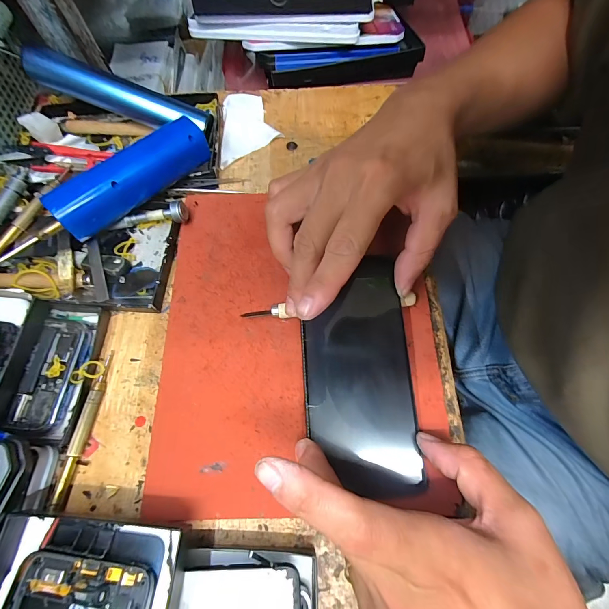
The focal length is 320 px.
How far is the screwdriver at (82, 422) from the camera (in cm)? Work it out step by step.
Opposite edges: (93, 361), (61, 507)
Physical span across the view ≈ 10.4 cm
Span in pixels = √((93 − 61)² + (507 − 361)²) = 149 px
Depth = focal length × physical span / span in pixels = 320 × 10.4 / 149 = 22.3 cm
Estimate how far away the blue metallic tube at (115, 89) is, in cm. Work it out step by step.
Opposite edges: (20, 55), (210, 131)
Physical span across the view ≈ 18.2 cm
Span in pixels = √((210 − 20)² + (131 − 55)²) = 205 px
Depth = focal length × physical span / span in pixels = 320 × 18.2 / 205 = 28.4 cm
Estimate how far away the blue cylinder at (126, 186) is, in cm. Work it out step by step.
Opposite edges: (56, 220), (204, 137)
Physical span across the view ≈ 13.8 cm
Span in pixels = √((204 − 56)² + (220 − 137)²) = 170 px
Depth = focal length × physical span / span in pixels = 320 × 13.8 / 170 = 26.0 cm
